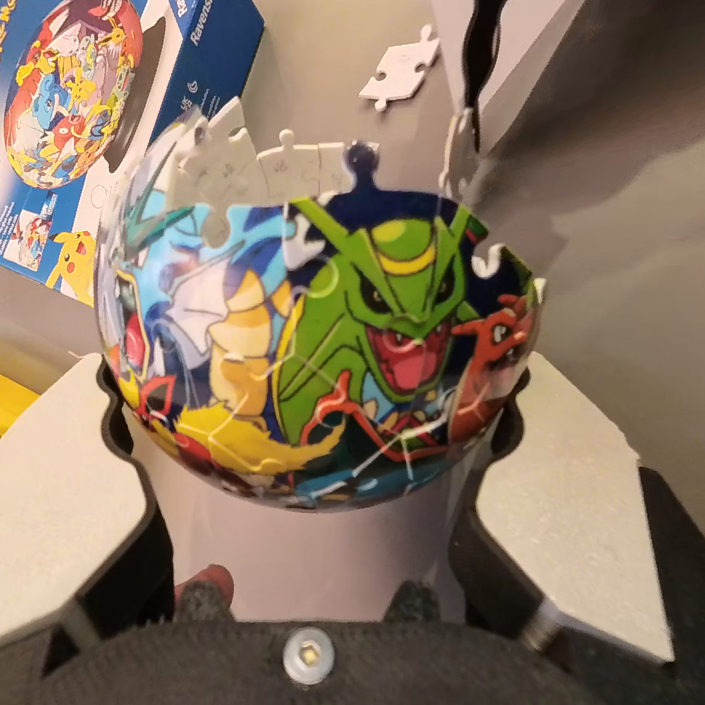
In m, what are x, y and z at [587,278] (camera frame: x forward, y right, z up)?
(0.172, 0.090, 0.028)

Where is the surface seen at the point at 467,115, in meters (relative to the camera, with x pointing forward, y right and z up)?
(0.164, 0.042, 0.088)

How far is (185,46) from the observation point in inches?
8.17

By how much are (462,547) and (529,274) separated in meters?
0.050

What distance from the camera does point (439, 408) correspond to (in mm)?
78

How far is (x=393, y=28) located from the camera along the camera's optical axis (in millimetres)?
220

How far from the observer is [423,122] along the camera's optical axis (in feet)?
0.676

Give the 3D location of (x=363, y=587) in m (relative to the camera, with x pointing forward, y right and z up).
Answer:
(0.182, 0.004, -0.108)

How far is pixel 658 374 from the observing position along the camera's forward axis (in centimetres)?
15.9

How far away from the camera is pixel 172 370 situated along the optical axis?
0.074 metres

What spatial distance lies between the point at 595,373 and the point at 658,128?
0.313 ft

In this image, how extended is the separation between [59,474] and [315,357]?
5.4 cm

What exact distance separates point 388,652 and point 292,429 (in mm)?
37

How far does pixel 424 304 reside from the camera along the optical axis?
68mm

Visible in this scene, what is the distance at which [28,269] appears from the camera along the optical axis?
22.4cm

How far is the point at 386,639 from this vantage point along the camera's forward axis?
0.049 meters
